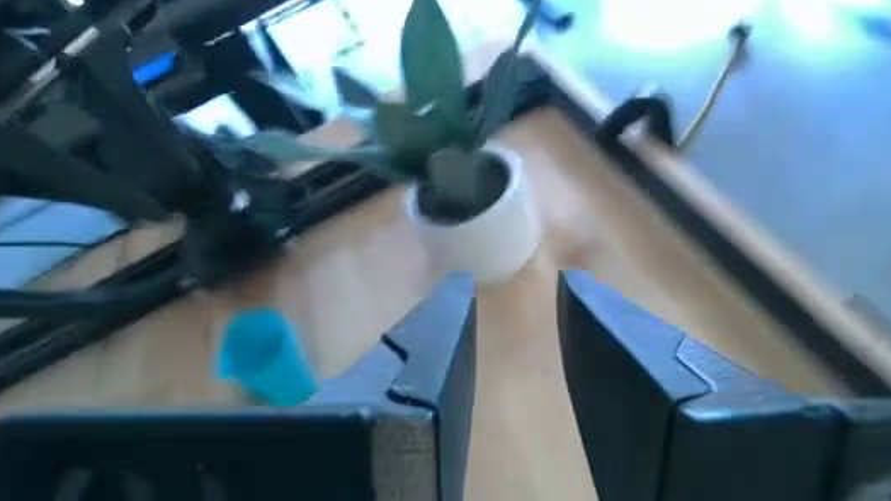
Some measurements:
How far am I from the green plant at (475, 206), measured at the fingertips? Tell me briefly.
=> The Euclidean distance from the gripper fingertips to the green plant at (475, 206) is 0.319 m.
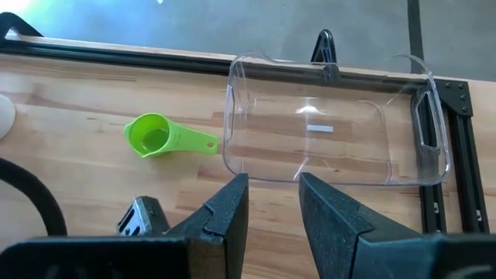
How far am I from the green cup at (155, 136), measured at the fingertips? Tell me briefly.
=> The Euclidean distance from the gripper fingertips to the green cup at (155, 136) is 0.337 m.
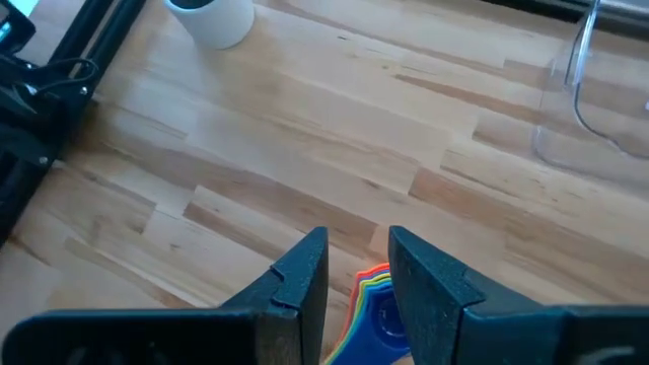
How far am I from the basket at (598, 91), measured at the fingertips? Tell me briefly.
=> The Euclidean distance from the gripper fingertips to the basket at (598, 91) is 0.421 m.
